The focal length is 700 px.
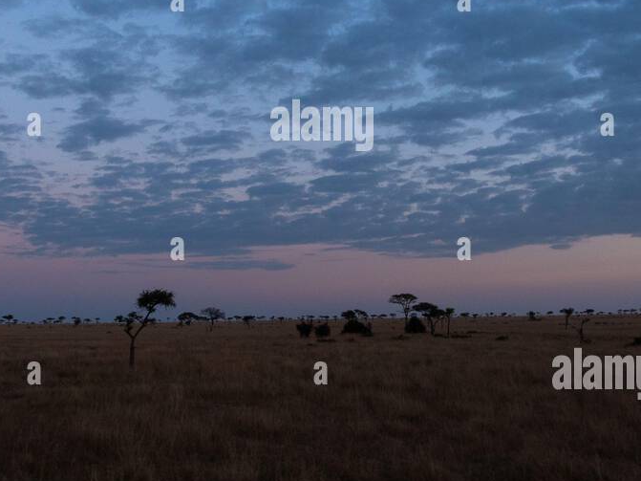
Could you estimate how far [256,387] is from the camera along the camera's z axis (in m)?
21.1

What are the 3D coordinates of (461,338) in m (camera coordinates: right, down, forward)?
(10.58, 7.25, 53.58)

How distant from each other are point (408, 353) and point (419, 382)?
1455 cm

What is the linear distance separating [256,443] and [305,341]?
38.8 meters

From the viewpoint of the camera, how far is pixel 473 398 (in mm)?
18906

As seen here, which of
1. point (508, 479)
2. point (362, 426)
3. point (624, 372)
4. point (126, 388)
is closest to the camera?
point (508, 479)

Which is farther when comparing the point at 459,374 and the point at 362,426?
the point at 459,374

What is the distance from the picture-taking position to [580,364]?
25024mm

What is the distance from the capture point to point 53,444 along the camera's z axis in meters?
13.6

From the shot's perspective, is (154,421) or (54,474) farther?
(154,421)

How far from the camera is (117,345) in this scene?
4953cm

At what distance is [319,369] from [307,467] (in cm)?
1261

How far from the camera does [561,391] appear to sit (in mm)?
19621

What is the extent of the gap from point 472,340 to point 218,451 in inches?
1542

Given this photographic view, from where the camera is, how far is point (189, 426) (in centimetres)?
1483

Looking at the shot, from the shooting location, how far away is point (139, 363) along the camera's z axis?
98.7 feet

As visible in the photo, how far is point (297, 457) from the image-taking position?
1243 cm

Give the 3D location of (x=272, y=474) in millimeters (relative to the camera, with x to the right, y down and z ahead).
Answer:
(-741, 3602, 11345)

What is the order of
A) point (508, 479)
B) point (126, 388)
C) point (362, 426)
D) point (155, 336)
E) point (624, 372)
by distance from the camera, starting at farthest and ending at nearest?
point (155, 336) → point (624, 372) → point (126, 388) → point (362, 426) → point (508, 479)

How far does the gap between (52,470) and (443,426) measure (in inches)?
309

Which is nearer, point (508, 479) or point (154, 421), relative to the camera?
point (508, 479)

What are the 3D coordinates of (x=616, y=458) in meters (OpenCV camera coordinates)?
(4.98, 3.63, 12.23)

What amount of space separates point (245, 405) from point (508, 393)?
708cm
